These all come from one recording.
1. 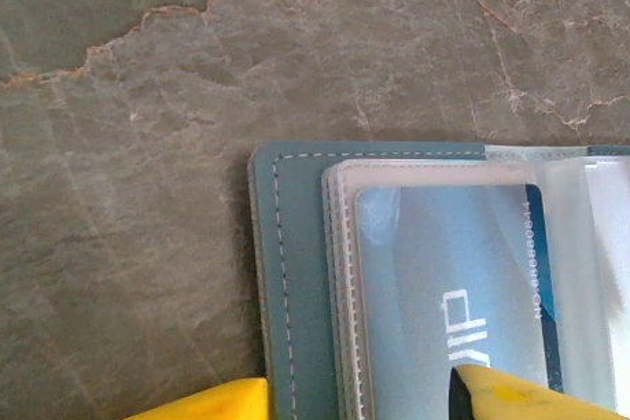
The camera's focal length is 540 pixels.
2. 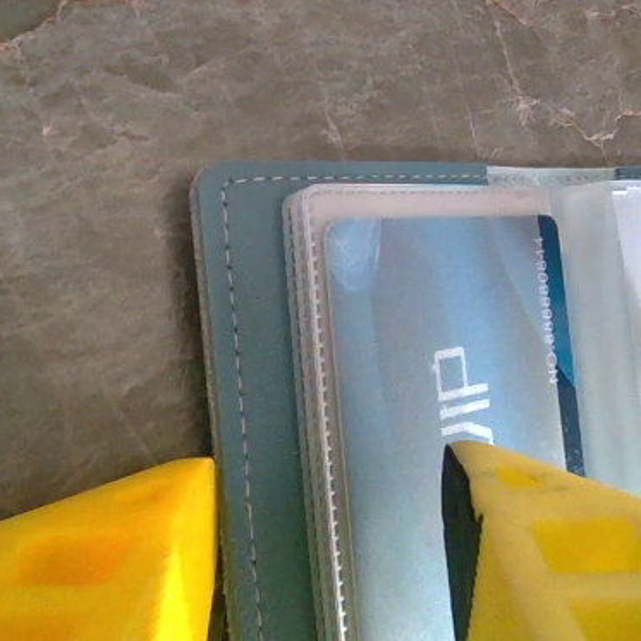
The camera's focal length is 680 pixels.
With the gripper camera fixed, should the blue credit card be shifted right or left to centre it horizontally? left
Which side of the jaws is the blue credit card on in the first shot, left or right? right
